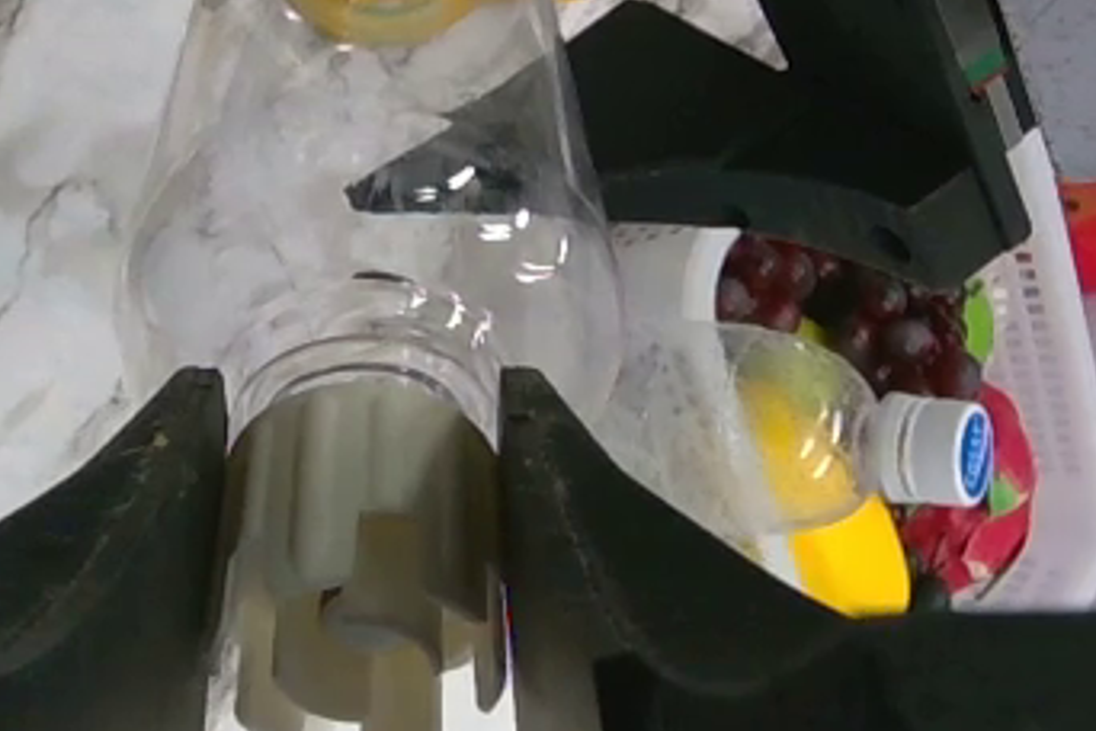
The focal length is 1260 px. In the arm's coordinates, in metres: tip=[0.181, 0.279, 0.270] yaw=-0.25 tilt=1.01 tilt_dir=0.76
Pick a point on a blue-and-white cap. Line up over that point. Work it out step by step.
Blue-and-white cap: at (940, 444)
Where the gripper would land: (361, 400)
Error right in the picture: about 0.245 m
Error up in the picture: about -0.055 m
Picture right, in the arm's axes = (cos(yaw), sin(yaw)) = (cos(-0.25), sin(-0.25)) = (0.969, -0.247)
Picture up, in the arm's axes = (-sin(yaw), cos(yaw)) = (0.247, 0.969)
Move = error right * picture right + error up * picture up = 0.245 * (0.969, -0.247) + (-0.055) * (0.247, 0.969) = (0.224, -0.114) m
Target = tip + move = (0.181, 0.279) + (0.224, -0.114) = (0.405, 0.165) m
Length of the move = sqrt(0.224^2 + (-0.114)^2) = 0.251 m
Lined up already (within 0.02 m)? 0.251 >= 0.02, so no
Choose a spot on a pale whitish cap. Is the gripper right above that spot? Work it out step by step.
Pale whitish cap: at (350, 581)
Where the gripper would land: (361, 400)
Error right in the picture: about -0.019 m
Error up in the picture: about -0.012 m
Picture right, in the arm's axes = (cos(yaw), sin(yaw)) = (cos(-0.25), sin(-0.25)) = (0.969, -0.247)
Picture up, in the arm's axes = (-sin(yaw), cos(yaw)) = (0.247, 0.969)
Move = error right * picture right + error up * picture up = -0.019 * (0.969, -0.247) + (-0.012) * (0.247, 0.969) = (-0.021, -0.007) m
Target = tip + move = (0.181, 0.279) + (-0.021, -0.007) = (0.160, 0.272) m
Length of the move = sqrt((-0.021)^2 + (-0.007)^2) = 0.022 m
Lined up (within 0.02 m)? 0.022 >= 0.02, so no
